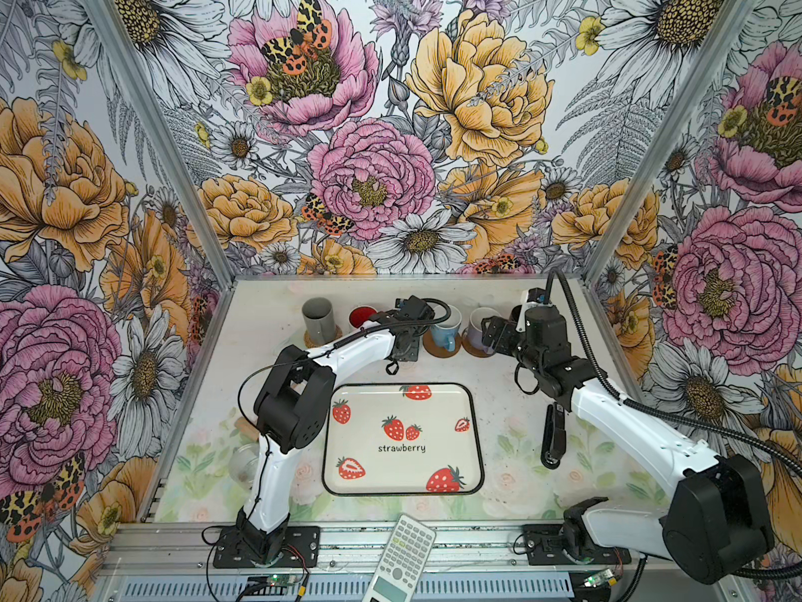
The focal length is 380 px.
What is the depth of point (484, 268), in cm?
128.1
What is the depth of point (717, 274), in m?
0.794
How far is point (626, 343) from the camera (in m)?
1.106
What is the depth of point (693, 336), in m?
0.857
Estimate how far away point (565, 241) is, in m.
1.191
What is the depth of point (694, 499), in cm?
40.6
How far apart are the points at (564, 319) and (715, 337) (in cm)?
43.5
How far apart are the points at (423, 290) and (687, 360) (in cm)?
71.0
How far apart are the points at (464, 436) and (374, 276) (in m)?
0.616
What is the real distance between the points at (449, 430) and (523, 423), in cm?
18.1
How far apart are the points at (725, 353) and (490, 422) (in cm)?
50.1
